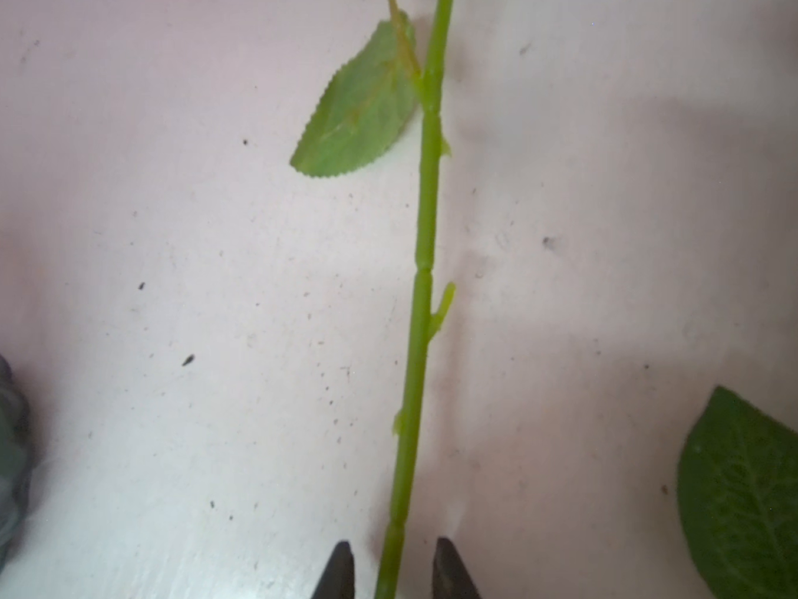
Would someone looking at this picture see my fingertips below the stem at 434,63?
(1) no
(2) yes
(2)

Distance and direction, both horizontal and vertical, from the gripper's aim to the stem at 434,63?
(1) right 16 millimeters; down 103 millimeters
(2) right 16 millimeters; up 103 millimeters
(2)

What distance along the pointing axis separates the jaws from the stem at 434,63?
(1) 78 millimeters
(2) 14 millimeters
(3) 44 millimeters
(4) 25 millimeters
(1)

